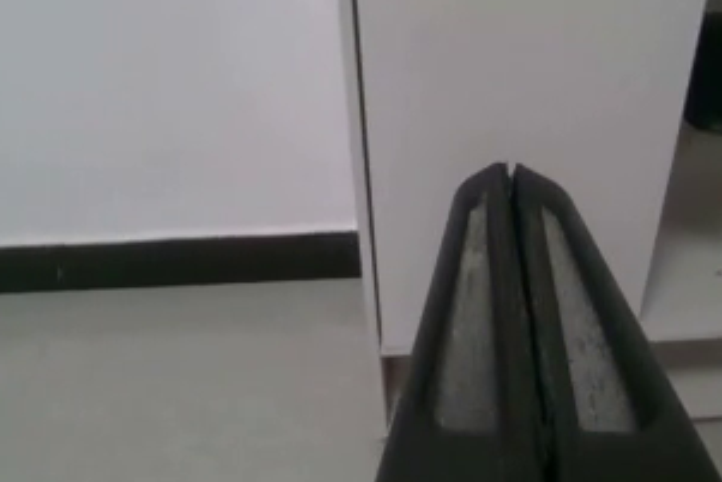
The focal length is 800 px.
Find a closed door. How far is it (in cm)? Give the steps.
Pixel: (519, 1)
Edges: (363, 69), (689, 69)
Apparent size = 689 - 363 = 326 px
True size: about 24.4 cm
Distance = focal length * true size / apparent size = 800 * 24.4 / 326 = 59.9 cm
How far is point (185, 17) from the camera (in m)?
0.828
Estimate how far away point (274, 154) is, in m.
0.938
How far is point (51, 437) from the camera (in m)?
0.880
